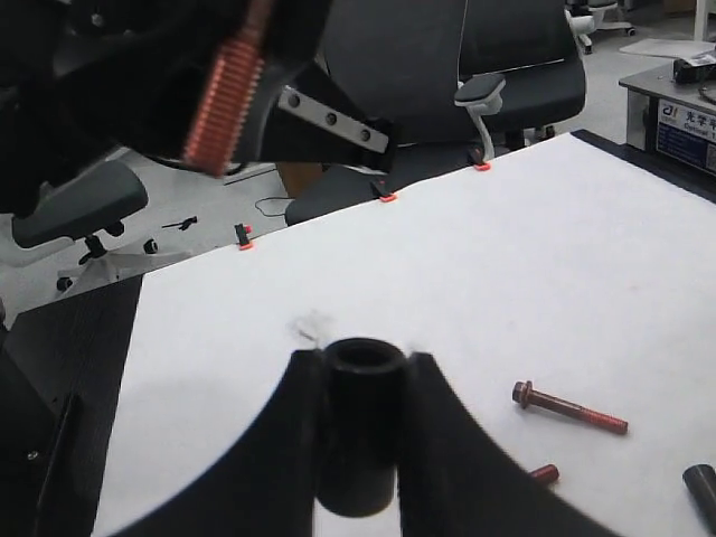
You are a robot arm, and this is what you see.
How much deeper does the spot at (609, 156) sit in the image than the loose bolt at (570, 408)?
0.313 m
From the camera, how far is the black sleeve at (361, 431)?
0.107 m
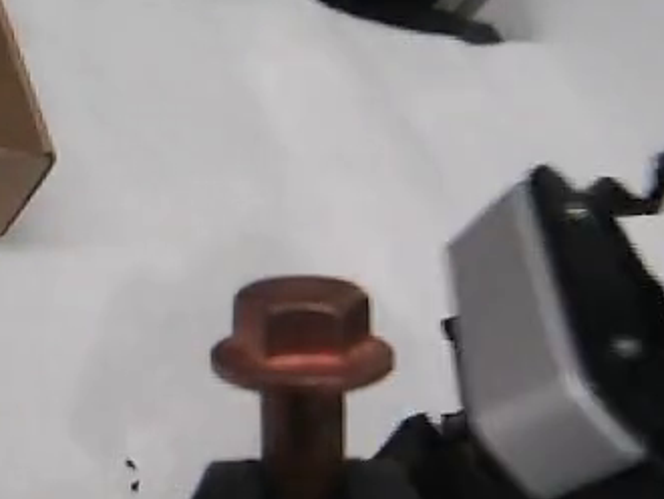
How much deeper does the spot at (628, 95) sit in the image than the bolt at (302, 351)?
0.744 m
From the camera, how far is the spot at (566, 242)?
0.204 m
